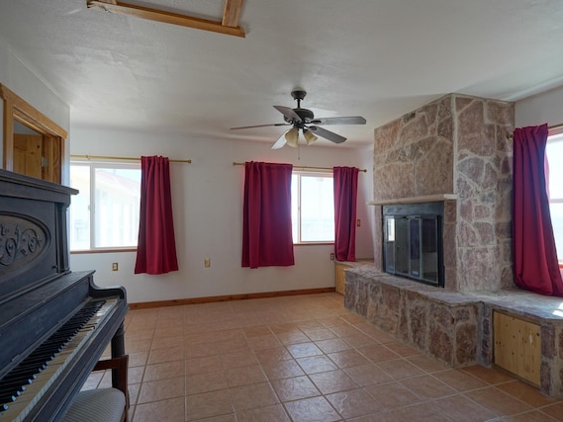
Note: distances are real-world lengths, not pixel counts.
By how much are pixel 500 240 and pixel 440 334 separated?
1130 millimetres

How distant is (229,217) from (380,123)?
2467 mm

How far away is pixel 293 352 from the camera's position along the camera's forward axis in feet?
9.58

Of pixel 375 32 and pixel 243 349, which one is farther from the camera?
pixel 243 349

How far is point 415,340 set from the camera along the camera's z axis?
9.61 ft

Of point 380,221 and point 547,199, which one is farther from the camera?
point 380,221

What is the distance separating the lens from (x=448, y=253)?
9.65 ft

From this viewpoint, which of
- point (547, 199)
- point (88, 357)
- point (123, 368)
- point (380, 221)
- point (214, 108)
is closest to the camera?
point (88, 357)

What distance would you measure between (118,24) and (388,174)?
304 centimetres

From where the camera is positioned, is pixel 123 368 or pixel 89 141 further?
pixel 89 141

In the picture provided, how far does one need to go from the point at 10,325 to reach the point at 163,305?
3466 mm

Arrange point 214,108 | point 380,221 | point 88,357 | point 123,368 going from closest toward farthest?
point 88,357
point 123,368
point 214,108
point 380,221

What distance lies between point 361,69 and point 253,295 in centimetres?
351

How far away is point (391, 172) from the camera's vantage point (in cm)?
378

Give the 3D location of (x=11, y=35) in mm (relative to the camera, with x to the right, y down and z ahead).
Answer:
(-1686, -1103, 2062)

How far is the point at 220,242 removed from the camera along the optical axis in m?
4.68

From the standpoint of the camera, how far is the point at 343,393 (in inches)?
87.8

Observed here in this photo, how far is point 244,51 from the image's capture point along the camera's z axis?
7.24 feet

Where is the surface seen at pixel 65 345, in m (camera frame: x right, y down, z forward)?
(-0.90, 0.56, 1.37)

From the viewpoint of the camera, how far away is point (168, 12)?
5.91ft

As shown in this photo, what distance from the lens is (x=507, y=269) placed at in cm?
299

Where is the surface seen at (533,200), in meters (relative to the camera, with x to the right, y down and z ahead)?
(2.25, -0.10, 2.73)

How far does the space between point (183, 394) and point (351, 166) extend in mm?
4065
